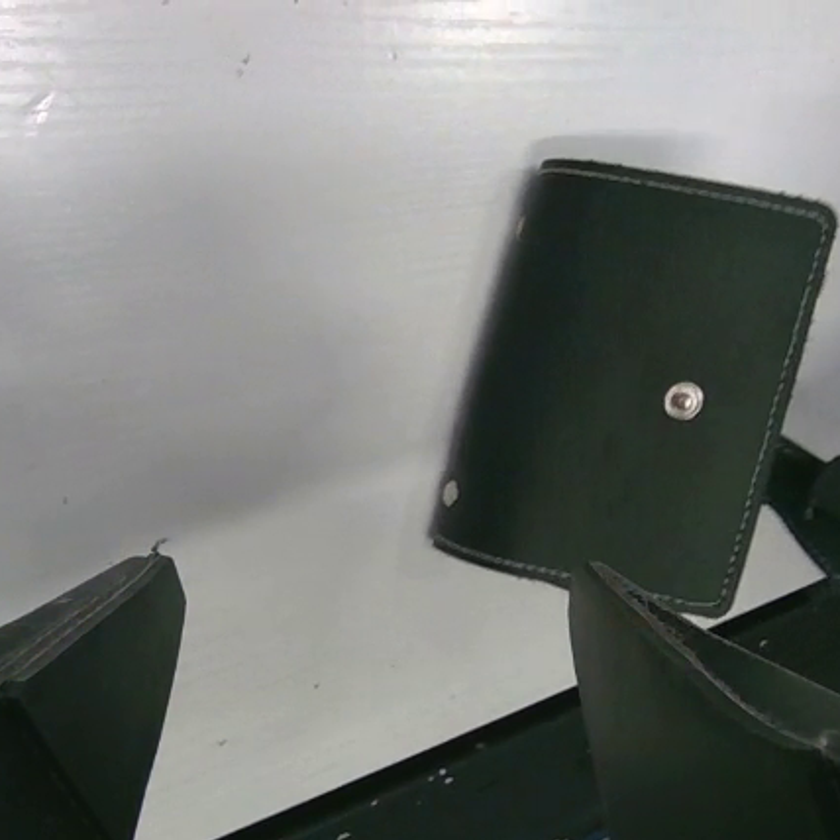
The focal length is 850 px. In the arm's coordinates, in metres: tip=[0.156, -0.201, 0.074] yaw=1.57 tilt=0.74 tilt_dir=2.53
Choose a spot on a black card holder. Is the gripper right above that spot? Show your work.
Black card holder: at (638, 358)
Spot straight below the gripper: (249, 473)
Gap right in the image ~ 0.088 m
Gap up in the image ~ 0.027 m
Image right, in the arm's axes = (cos(yaw), sin(yaw)) = (cos(1.57), sin(1.57)) = (0.001, 1.000)
Image up, in the arm's axes = (-sin(yaw), cos(yaw)) = (-1.000, 0.001)
Move = gap right * image right + gap up * image up = 0.088 * (0.001, 1.000) + 0.027 * (-1.000, 0.001) = (-0.027, 0.088) m
Goal = tip + move = (0.156, -0.201) + (-0.027, 0.088) = (0.129, -0.113) m
Length of the move = sqrt((-0.027)**2 + 0.088**2) = 0.092 m
Lined up (within 0.02 m)? 0.092 >= 0.02, so no
